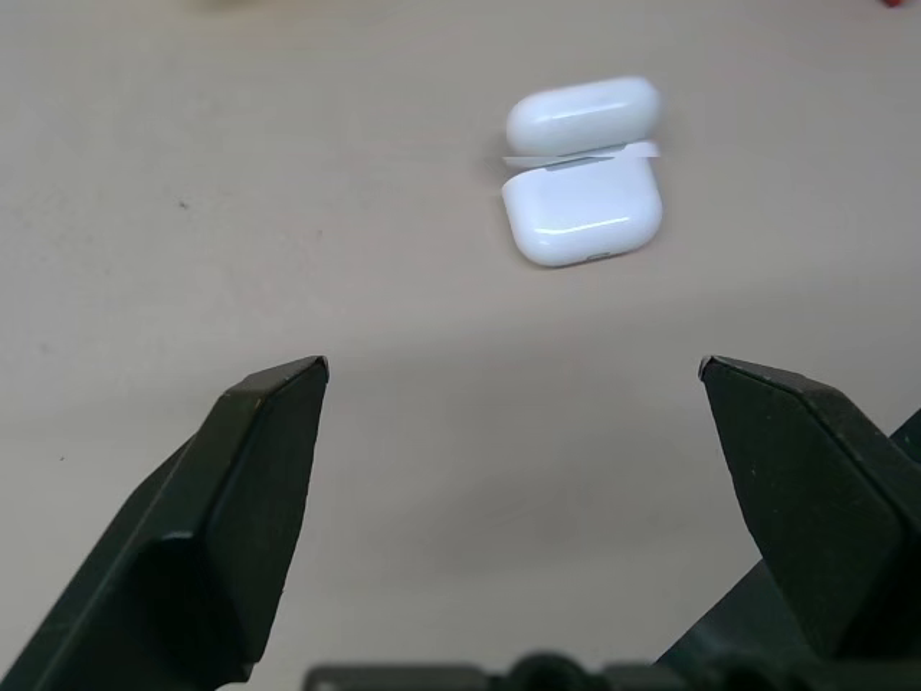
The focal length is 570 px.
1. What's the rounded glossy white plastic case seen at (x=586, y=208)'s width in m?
0.042
